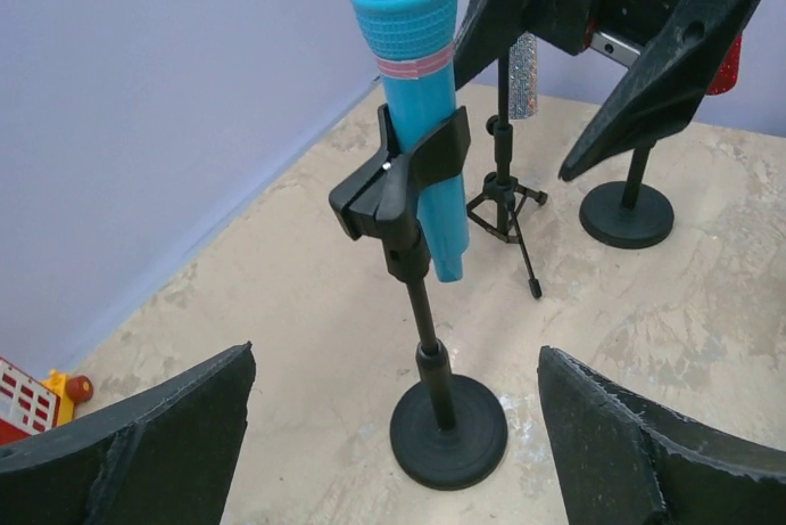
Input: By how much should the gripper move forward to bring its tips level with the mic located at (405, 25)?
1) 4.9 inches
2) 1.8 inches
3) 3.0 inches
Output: 1
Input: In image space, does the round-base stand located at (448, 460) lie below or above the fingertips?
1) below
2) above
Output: 1
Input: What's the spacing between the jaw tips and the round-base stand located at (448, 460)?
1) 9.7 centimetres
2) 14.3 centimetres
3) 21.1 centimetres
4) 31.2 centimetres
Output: 4
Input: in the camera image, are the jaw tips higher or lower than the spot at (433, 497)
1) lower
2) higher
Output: 2
